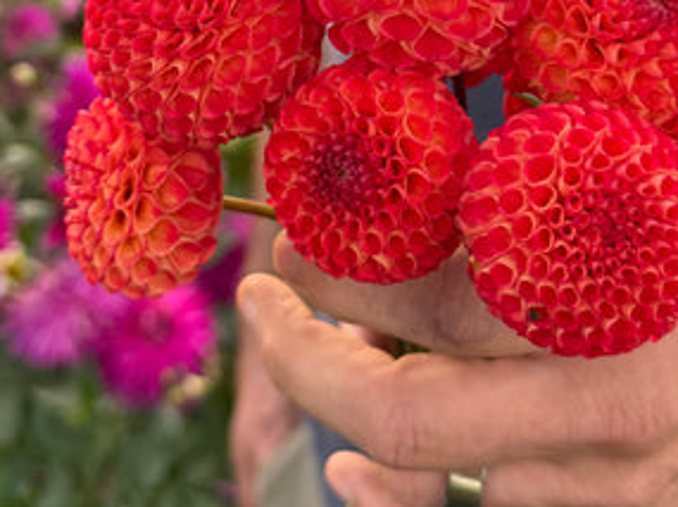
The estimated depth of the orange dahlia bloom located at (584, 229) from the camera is 371 millimetres.
